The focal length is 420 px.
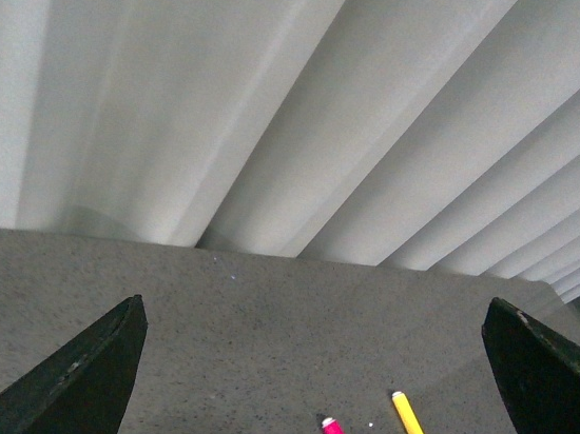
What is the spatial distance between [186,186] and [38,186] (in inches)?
5.28

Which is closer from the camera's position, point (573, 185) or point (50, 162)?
point (50, 162)

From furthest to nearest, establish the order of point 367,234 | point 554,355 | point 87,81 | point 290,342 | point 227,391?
point 367,234, point 290,342, point 227,391, point 87,81, point 554,355

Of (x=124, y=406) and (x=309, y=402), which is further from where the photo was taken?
(x=309, y=402)

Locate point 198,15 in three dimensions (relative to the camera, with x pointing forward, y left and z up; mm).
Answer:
(335, 73, 161)

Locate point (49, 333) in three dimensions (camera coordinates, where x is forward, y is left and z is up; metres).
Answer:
(0.346, 0.205, -0.099)

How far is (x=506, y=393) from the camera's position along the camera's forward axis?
9.2 centimetres

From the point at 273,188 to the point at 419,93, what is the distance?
19.0 centimetres

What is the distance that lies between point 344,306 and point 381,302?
79 millimetres

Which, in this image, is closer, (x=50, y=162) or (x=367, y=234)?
(x=50, y=162)

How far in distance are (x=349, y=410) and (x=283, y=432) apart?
9.4 cm

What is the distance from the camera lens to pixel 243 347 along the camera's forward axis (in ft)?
1.45

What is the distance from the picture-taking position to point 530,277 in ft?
3.15

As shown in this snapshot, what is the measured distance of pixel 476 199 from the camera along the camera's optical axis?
2.060 ft

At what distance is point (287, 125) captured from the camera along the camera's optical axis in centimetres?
45.5

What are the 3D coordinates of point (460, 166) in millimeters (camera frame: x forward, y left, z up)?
(541, -215, 63)

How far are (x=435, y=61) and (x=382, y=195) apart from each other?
0.729 ft

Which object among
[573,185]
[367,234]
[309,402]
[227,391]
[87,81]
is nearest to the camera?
[87,81]

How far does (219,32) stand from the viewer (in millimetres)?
339

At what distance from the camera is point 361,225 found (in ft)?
2.01

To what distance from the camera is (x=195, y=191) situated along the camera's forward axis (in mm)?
427

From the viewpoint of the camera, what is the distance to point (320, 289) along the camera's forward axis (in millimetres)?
578

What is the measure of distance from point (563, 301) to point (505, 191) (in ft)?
1.99
